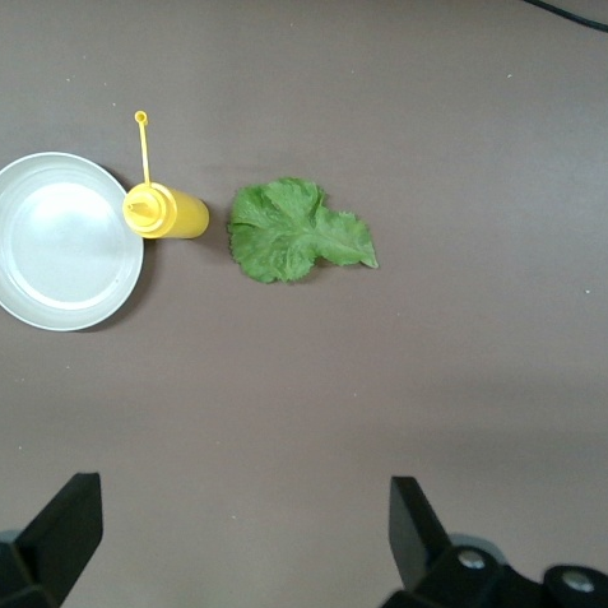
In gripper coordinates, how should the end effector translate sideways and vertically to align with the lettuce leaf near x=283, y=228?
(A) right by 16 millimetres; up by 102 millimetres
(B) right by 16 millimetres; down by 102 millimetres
(A)
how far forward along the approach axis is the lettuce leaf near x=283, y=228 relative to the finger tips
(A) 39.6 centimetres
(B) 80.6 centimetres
(A)
